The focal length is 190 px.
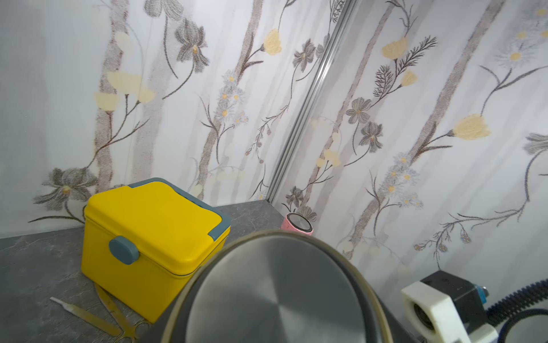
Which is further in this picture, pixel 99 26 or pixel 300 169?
pixel 300 169

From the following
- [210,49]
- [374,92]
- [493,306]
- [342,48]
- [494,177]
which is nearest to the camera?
[493,306]

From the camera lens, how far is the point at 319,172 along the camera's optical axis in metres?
0.824

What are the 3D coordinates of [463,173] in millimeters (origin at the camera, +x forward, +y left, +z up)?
(571, -552, -13)

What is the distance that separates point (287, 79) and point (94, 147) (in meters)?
0.602

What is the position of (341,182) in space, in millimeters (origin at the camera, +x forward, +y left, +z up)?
(773, -252, -49)

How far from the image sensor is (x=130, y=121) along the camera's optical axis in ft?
1.441

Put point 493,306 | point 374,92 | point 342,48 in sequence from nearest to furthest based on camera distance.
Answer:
point 493,306
point 374,92
point 342,48

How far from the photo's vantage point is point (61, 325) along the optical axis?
277 millimetres

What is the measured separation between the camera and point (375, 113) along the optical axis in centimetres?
70.6

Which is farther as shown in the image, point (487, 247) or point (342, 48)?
point (342, 48)

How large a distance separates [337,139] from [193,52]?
0.571 meters

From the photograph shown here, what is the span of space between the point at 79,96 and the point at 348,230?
84.1 cm

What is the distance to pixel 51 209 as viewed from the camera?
15.84 inches

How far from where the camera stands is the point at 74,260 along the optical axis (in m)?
0.355

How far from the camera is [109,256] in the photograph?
0.310 m

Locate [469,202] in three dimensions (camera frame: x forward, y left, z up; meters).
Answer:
(0.563, -0.563, -0.091)

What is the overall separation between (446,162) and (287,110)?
56.5cm

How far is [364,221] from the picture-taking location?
72.2cm

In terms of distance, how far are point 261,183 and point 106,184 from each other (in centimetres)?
53.8

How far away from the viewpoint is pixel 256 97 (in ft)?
2.170

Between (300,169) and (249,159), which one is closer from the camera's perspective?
(249,159)

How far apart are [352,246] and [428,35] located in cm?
72.8
